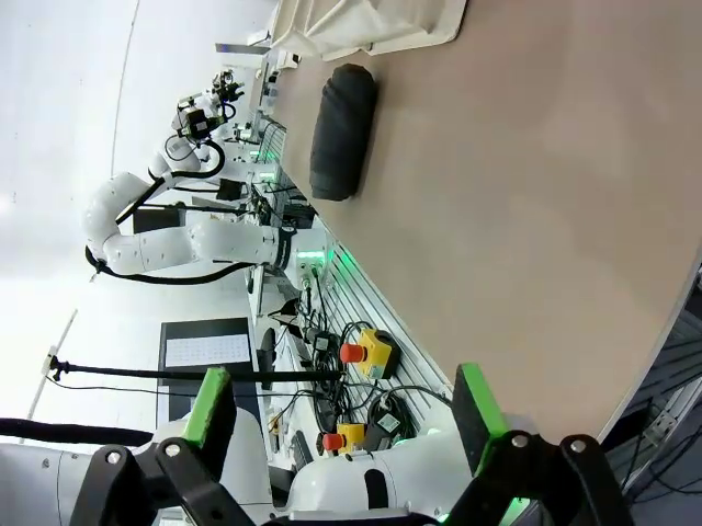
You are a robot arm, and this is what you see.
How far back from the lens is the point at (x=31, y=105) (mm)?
The camera is 3169 mm from the point at (x=31, y=105).
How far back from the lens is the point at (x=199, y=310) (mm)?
The camera is 4317 mm from the point at (x=199, y=310).
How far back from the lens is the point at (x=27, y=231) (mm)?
The camera is 3682 mm from the point at (x=27, y=231).
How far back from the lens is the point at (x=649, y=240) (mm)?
The camera is 192 mm from the point at (x=649, y=240).
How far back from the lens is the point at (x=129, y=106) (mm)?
The camera is 3772 mm from the point at (x=129, y=106).
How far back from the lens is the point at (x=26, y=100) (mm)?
The camera is 3115 mm from the point at (x=26, y=100).
